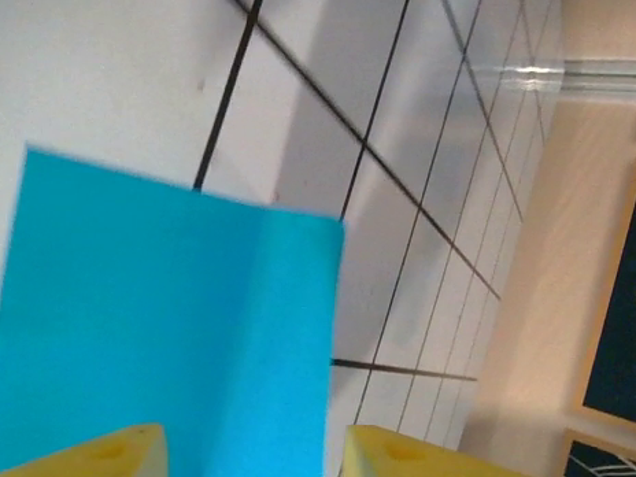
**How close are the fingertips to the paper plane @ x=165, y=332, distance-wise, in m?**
about 0.072 m

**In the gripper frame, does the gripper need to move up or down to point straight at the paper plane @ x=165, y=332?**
down

